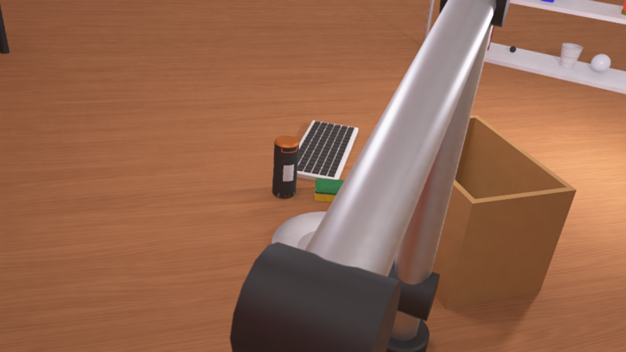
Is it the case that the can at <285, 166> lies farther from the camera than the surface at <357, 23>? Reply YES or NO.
NO.
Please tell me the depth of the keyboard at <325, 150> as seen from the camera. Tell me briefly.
The camera sees the keyboard at <325, 150> at a depth of 4.7 feet.
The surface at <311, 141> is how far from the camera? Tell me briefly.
Relative to the camera, the surface at <311, 141> sits at a depth of 4.9 feet.
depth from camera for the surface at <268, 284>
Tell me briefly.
The range from the camera to the surface at <268, 284> is 1.0 feet.
